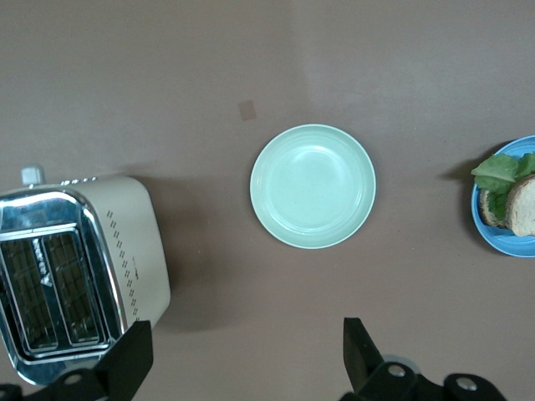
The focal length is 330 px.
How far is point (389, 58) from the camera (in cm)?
50.4
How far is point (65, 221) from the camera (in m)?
0.364
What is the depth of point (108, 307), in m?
0.384
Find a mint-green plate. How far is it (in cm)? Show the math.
Pixel: (313, 177)
Edge pixels: (250, 186), (375, 186)
Size in pixels = 375 - 250 = 125 px
Physical size ≈ 20.1 cm
Depth = focal length · physical size / size in pixels = 330 · 20.1 / 125 = 53.1 cm
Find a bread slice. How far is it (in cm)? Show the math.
Pixel: (521, 198)
Edge pixels: (520, 181), (520, 236)
Size in pixels = 236 - 181 = 55 px
Physical size ≈ 8.6 cm
Depth = focal length · physical size / size in pixels = 330 · 8.6 / 55 = 51.6 cm
